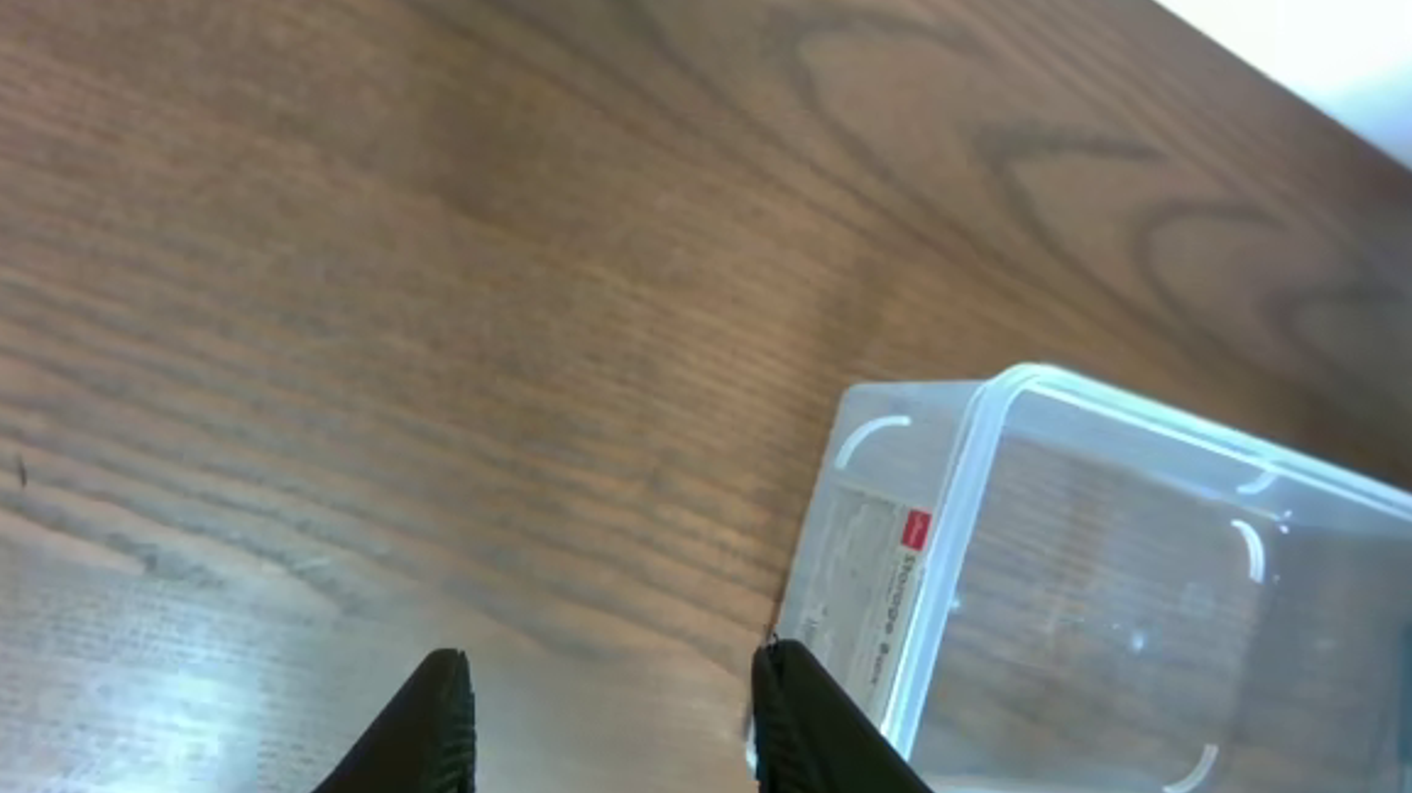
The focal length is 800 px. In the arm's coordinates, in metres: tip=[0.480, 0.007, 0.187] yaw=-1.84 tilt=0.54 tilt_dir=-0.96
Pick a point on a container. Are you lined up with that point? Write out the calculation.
Container: at (1107, 595)
Spot straight below the gripper: (451, 471)
Gap right in the image ≈ 0.310 m
Gap up in the image ≈ -0.074 m
Image right, in the arm's axes = (cos(yaw), sin(yaw)) = (cos(-1.84), sin(-1.84)) = (-0.266, -0.964)
Image up, in the arm's axes = (-sin(yaw), cos(yaw)) = (0.964, -0.266)
Move = gap right · image right + gap up · image up = 0.310 · (-0.266, -0.964) + (-0.074) · (0.964, -0.266) = (-0.154, -0.279) m
Target = tip + move = (0.480, 0.007) + (-0.154, -0.279) = (0.326, -0.272) m
Length of the move = √((-0.154)² + (-0.279)²) = 0.319 m
Lined up (within 0.02 m)? 0.319 ≥ 0.02, so no
